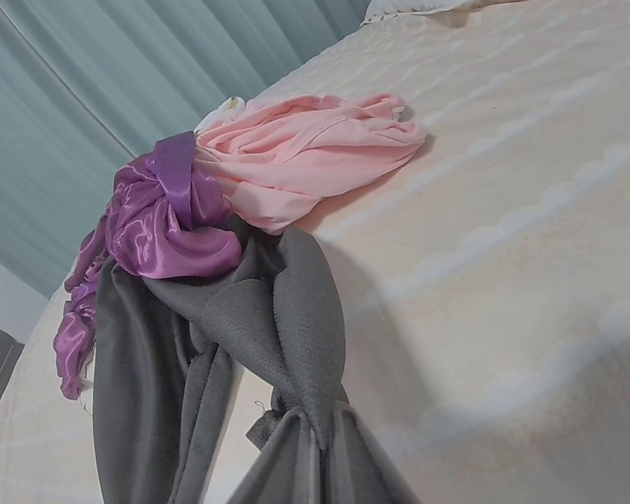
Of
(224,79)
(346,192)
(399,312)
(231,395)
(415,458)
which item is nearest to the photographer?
(415,458)

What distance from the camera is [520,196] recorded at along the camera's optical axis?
0.497ft

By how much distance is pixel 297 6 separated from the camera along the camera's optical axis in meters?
1.08

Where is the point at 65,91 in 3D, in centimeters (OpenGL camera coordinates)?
(-126.9, 82.8, -108.0)

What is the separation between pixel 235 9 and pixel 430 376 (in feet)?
4.97

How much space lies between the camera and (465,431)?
0.323 ft

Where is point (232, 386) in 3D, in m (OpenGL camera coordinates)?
(-0.054, -0.088, -0.176)

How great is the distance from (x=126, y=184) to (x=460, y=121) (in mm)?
280

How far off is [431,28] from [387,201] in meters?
0.49

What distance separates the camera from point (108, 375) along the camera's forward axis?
0.550 feet

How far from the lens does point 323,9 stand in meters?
1.11

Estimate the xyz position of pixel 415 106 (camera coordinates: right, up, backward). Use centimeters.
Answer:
(10.6, 15.4, -28.2)

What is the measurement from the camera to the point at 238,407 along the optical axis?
0.17m

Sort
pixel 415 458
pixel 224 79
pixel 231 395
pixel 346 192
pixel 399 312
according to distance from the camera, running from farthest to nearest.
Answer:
pixel 224 79, pixel 346 192, pixel 231 395, pixel 399 312, pixel 415 458

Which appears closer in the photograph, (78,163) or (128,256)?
(128,256)

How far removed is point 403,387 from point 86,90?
1.77m

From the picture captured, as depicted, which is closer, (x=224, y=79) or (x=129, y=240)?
(x=129, y=240)

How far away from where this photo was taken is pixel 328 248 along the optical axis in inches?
8.49

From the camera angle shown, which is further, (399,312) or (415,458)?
(399,312)

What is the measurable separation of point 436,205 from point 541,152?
0.277 ft

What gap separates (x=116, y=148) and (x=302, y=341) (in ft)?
5.72

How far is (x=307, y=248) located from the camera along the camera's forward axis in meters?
0.15

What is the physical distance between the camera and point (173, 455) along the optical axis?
5.74 inches
